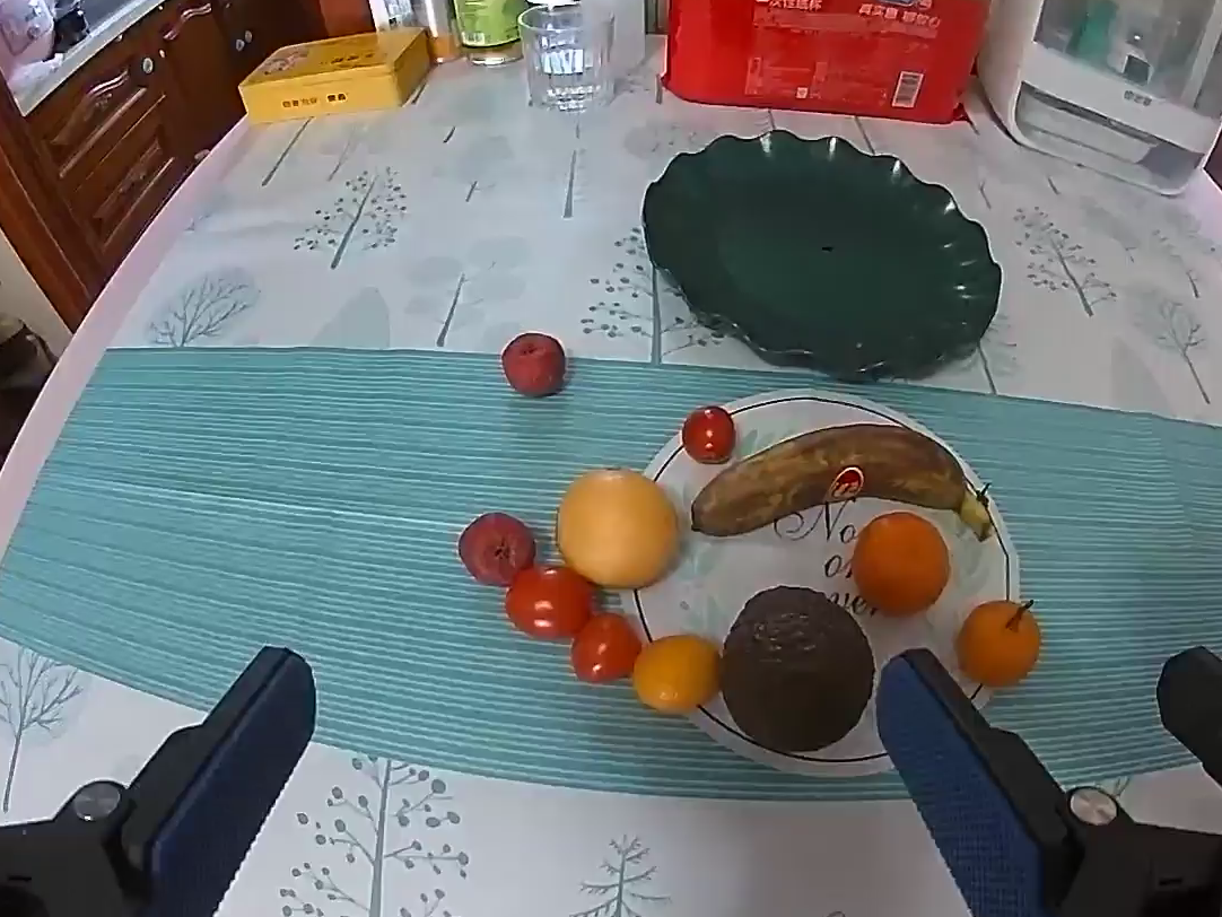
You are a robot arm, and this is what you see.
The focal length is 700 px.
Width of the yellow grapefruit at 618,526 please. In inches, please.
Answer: I'd put it at 2.1 inches.
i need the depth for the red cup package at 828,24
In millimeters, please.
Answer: Looks like 464 millimeters.
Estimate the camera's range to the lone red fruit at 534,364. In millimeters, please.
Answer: 357 millimeters or so.
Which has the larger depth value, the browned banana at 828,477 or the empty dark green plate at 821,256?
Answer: The empty dark green plate is more distant.
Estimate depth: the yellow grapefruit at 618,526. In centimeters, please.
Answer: 28.1 centimeters or so.
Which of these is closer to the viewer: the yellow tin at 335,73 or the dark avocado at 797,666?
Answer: The nearer one is the dark avocado.
